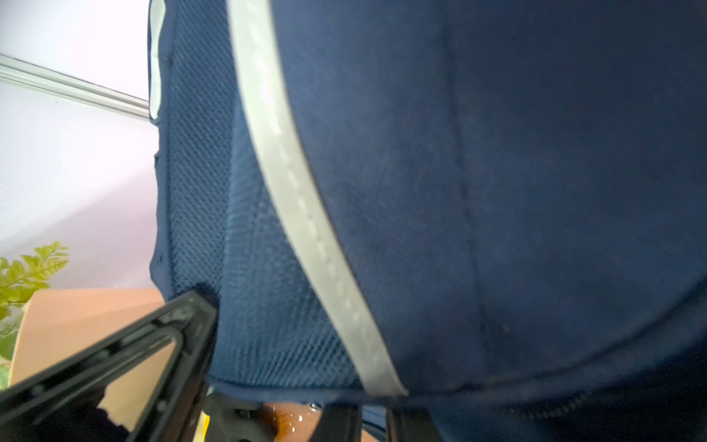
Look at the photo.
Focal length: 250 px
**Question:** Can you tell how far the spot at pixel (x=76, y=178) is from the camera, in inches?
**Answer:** It's 22.7 inches away.

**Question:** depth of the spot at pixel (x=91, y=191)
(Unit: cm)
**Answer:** Roughly 59.6 centimetres from the viewpoint.

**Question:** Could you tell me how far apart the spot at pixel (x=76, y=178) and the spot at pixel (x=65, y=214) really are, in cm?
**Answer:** 8.1 centimetres or so.

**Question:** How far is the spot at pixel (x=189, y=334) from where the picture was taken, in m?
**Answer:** Maybe 0.103 metres.

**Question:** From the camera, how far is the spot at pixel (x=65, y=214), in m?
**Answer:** Looks like 0.575 metres.

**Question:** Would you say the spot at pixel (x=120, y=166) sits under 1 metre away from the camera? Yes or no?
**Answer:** yes

